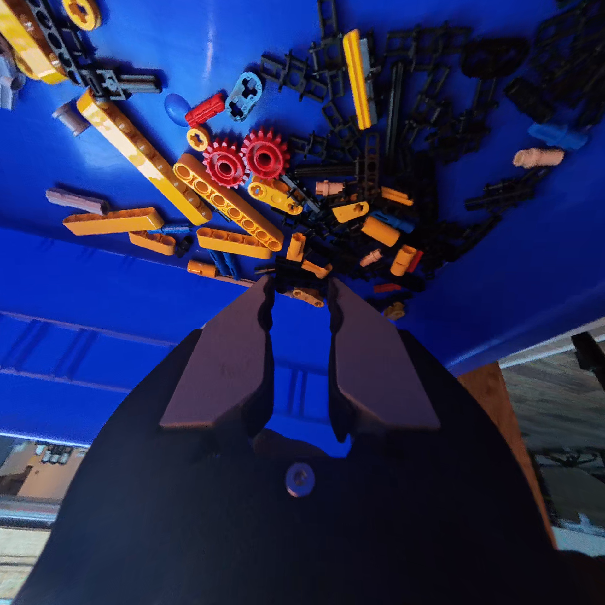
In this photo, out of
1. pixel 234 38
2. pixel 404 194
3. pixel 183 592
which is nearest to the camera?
pixel 183 592

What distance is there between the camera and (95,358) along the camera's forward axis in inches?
5.15

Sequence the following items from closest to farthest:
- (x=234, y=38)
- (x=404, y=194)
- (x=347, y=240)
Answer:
(x=234, y=38) < (x=404, y=194) < (x=347, y=240)

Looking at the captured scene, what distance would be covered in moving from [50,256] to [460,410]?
21.3cm

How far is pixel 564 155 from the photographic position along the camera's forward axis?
0.09 meters

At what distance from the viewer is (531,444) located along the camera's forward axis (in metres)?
3.58

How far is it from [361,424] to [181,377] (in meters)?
0.05

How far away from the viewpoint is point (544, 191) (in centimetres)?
9.0

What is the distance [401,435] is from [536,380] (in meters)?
2.74

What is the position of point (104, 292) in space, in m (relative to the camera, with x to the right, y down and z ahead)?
(-0.113, -0.006, 0.146)

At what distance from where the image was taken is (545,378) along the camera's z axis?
1.95m

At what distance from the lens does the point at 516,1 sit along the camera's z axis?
0.200ft

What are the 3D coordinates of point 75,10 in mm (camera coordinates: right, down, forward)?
(-62, -80, 70)

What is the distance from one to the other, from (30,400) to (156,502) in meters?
0.12

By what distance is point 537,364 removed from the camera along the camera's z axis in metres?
1.81

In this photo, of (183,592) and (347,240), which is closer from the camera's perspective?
(183,592)

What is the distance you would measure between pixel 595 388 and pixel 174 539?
3.05 m

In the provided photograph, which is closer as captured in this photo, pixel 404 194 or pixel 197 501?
pixel 197 501

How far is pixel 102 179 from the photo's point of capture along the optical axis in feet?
0.38

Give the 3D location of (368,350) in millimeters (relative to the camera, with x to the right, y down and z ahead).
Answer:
(22, 16, 85)

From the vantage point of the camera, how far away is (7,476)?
4686 mm

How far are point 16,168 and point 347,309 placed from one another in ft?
0.54
